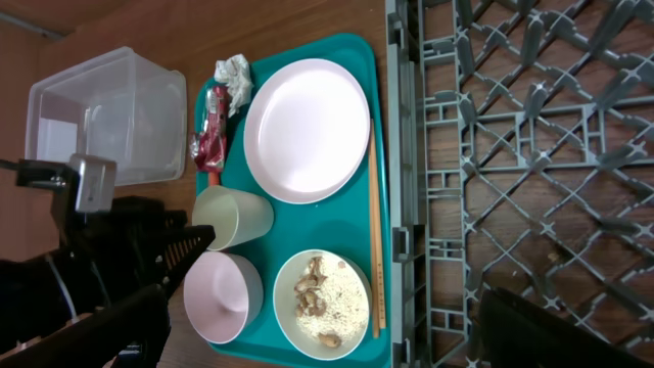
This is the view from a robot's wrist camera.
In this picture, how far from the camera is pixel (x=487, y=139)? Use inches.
13 inches
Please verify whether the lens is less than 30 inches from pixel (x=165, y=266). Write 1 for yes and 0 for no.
1
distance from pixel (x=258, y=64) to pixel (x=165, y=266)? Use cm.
31 centimeters
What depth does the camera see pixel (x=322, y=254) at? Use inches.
16 inches
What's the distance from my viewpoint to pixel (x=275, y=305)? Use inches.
16 inches
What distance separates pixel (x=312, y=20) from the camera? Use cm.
46 centimeters
